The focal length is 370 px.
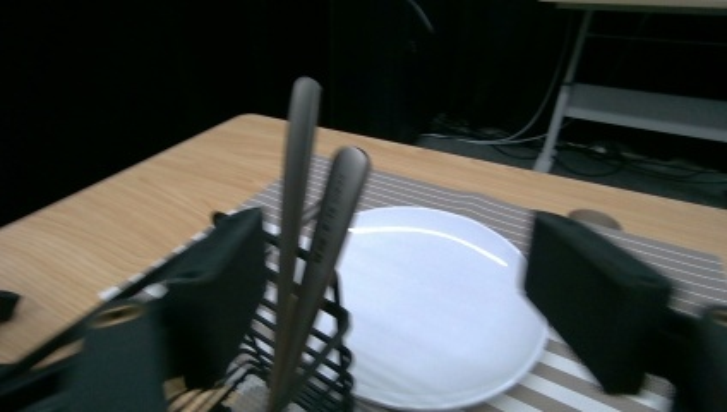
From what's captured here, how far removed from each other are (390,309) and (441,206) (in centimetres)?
15.6

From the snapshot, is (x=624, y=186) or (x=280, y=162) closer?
(x=280, y=162)

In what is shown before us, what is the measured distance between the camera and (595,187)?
1.412ft

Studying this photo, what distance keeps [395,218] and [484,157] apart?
1.553 m

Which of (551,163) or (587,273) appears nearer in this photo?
(587,273)

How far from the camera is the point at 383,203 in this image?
41.5cm

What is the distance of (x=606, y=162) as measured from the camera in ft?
5.654

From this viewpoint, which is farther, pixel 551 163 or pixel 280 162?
pixel 551 163

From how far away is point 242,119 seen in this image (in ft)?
2.074

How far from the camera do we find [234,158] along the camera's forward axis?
515 millimetres

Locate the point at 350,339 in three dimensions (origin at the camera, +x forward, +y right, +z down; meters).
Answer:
(0.268, -0.009, 0.096)

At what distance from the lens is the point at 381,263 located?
12.98 inches

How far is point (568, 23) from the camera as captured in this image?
1.608m

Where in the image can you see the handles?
(300,172)

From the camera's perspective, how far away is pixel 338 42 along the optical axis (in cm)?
142.8

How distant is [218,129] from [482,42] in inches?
64.70

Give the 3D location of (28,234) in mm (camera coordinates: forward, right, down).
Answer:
(386, -349, 30)
